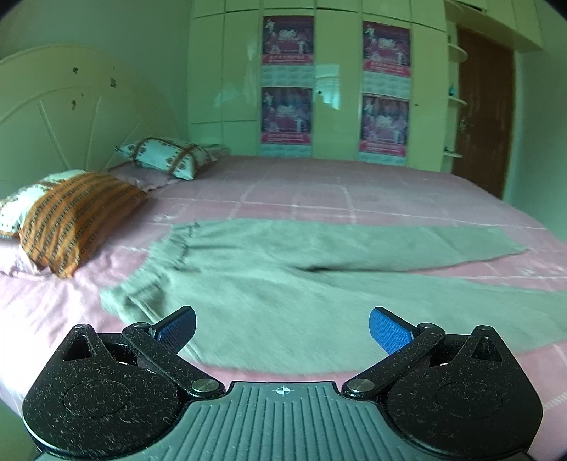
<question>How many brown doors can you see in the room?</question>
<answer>There is one brown door.</answer>
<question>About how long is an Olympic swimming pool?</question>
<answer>50 metres</answer>
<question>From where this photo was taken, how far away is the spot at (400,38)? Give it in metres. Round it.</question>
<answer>About 1.5 metres.</answer>
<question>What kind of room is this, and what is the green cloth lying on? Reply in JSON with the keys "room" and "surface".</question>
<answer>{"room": "bedroom", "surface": "bed"}</answer>
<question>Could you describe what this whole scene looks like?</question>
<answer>A large bed with a pale pink cover fills most of a bedroom, with patterned pillows on the left and a light green cloth spread across the middle. Behind it are glossy pale green wardrobe doors with posters on them and a dark brown door to the right. The black fingers of a gripper reach in from the bottom of the picture.</answer>
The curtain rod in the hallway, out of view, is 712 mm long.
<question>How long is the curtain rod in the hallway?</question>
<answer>712 mm</answer>
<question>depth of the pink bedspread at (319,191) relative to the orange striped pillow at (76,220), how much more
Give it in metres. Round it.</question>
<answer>0.4 metres more distance.</answer>
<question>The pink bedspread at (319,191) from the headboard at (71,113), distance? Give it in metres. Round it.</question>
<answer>Looks like 1.1 metres.</answer>
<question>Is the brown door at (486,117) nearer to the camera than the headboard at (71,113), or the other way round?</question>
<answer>The headboard, by the look of it.</answer>
